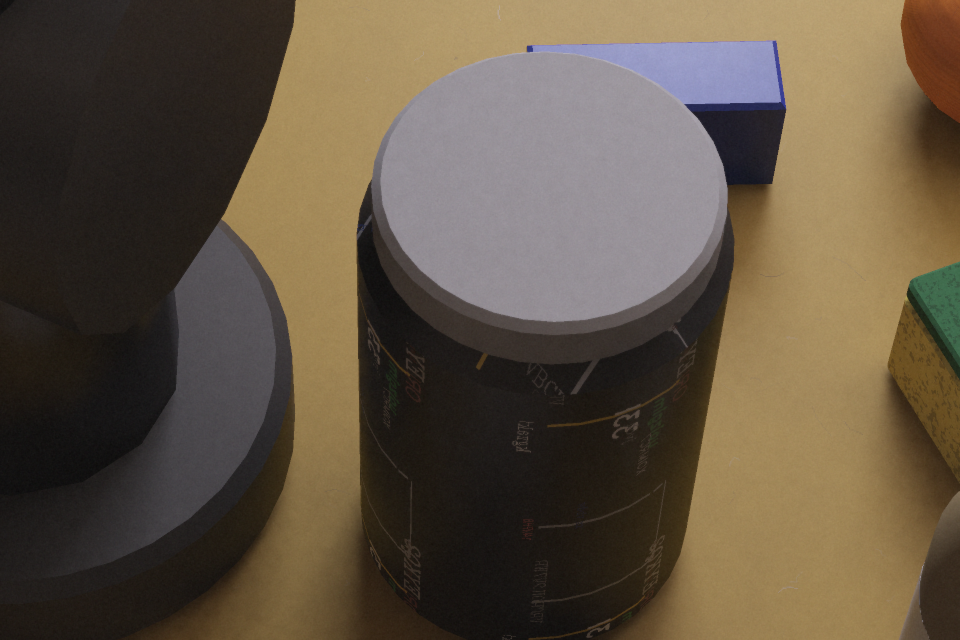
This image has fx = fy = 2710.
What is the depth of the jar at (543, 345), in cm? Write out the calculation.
Physical size ≈ 8.2 cm
Endpoints: (358, 345), (718, 345)
Size in the image = 718 - 358 = 360 px
Distance = focal length · physical size / size in the image = 2710 · 8.2 / 360 = 61.7 cm
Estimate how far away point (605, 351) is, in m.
0.576
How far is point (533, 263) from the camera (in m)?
0.576
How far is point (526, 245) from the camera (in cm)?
57.8
